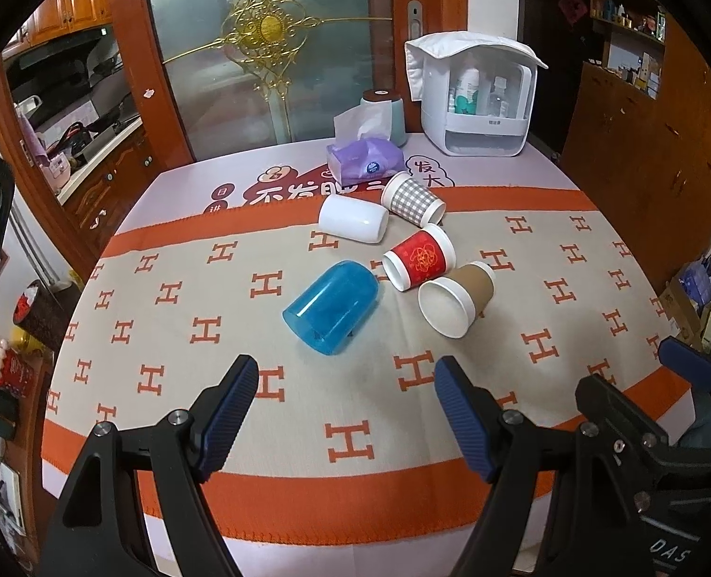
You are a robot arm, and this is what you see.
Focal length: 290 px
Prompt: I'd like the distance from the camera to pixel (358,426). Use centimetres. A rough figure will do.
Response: 30

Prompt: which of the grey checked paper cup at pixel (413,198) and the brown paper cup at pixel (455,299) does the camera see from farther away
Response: grey checked paper cup

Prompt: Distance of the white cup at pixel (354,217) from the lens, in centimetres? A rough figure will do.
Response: 44

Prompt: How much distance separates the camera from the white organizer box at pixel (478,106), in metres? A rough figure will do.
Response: 0.57

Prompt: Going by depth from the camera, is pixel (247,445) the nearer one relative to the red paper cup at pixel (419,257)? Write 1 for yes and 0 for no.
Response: 1

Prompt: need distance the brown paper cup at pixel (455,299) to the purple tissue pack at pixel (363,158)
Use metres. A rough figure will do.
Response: 0.37

